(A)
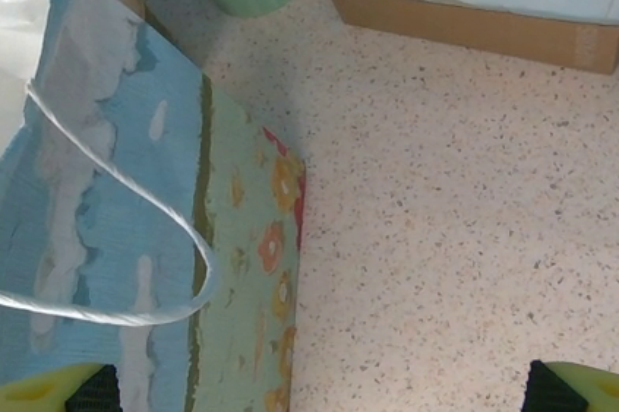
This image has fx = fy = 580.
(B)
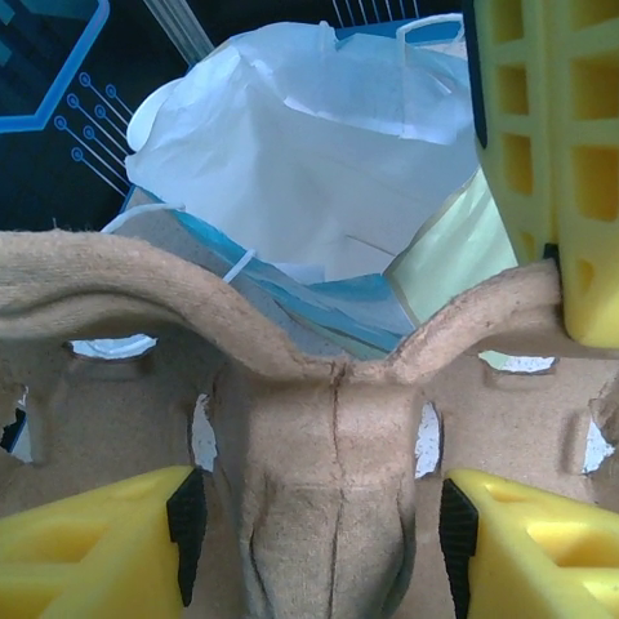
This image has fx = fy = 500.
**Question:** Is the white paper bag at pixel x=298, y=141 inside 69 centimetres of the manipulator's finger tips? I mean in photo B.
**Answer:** Yes.

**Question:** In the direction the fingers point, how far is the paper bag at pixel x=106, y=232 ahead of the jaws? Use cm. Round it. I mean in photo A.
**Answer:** 13

